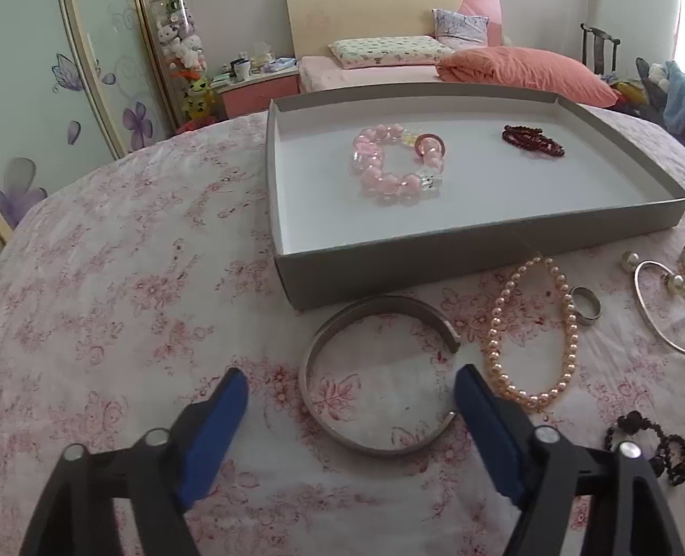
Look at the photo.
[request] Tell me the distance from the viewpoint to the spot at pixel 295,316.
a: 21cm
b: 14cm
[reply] b
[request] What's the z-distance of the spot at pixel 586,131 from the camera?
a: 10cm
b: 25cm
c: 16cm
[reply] b
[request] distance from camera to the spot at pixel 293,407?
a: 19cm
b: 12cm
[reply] b
